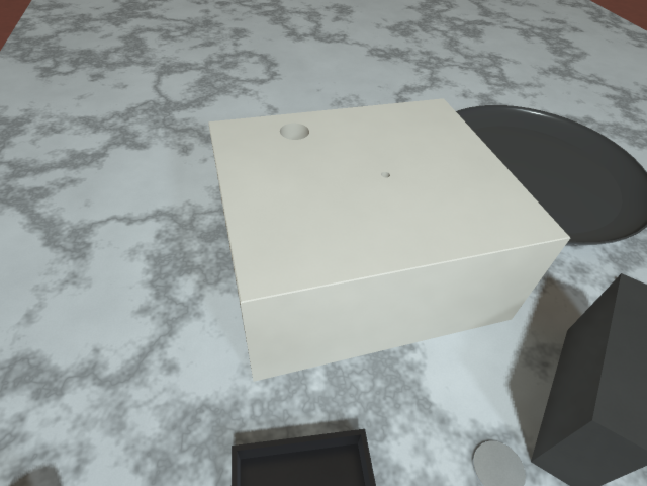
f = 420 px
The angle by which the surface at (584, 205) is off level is 0 deg.
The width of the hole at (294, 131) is 1.9 centimeters.
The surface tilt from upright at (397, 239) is 90 deg.
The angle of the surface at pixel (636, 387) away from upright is 90 deg.
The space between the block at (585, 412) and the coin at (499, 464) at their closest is 0.5 centimeters.
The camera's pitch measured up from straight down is 42 deg.
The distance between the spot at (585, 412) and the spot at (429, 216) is 11.1 centimeters.
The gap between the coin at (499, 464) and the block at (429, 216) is 6.3 centimeters.
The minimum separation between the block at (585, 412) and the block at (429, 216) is 3.3 centimeters.
